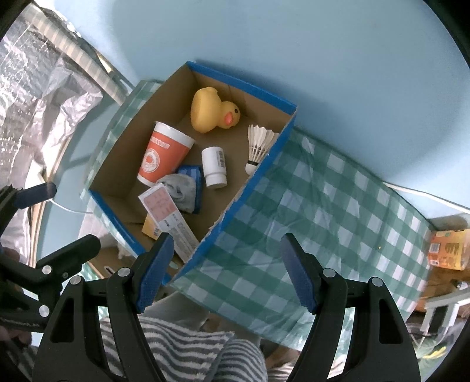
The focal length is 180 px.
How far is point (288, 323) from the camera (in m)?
0.258
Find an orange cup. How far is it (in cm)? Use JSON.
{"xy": [169, 146], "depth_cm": 26.5}
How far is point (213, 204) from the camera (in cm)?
30.5
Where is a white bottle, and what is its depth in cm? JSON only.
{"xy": [214, 169], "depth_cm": 28.5}
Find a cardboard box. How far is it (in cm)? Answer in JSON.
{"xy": [116, 189], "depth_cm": 29.5}
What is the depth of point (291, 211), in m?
0.290
